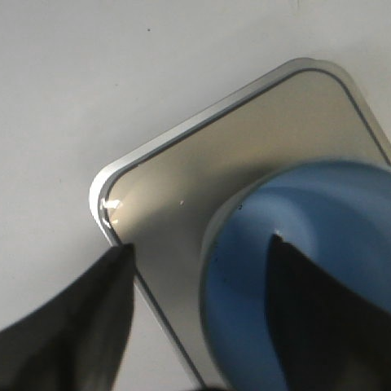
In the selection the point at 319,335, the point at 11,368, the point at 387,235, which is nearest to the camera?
the point at 11,368

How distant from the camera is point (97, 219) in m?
0.212

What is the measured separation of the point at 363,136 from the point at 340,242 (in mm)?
58

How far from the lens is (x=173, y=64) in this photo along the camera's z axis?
0.222 metres

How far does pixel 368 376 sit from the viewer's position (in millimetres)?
70

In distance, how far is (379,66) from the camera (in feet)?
0.758

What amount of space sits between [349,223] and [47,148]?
15.7cm

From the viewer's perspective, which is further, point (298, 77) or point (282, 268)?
point (298, 77)

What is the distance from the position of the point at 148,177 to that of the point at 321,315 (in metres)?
0.115

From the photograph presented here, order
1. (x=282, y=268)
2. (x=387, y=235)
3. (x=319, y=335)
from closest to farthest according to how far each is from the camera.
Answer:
(x=319, y=335) → (x=282, y=268) → (x=387, y=235)

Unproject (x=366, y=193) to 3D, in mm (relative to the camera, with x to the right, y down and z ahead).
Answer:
(65, -1, 153)

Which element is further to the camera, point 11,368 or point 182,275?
point 182,275

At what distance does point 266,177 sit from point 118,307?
0.100 meters

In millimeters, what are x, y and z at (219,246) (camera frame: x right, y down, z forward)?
(11, 24, 189)

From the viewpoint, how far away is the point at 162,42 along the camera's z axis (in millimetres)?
221

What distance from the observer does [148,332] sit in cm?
22.3

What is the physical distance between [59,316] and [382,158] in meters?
0.168

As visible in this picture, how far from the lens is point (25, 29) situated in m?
0.215

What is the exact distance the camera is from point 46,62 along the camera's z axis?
0.709 ft

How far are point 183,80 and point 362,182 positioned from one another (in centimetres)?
11.6

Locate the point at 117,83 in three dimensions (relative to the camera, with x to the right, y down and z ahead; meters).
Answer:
(-0.043, -0.062, 0.219)

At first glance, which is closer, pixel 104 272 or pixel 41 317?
pixel 41 317

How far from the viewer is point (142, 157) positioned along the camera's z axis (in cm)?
18.7
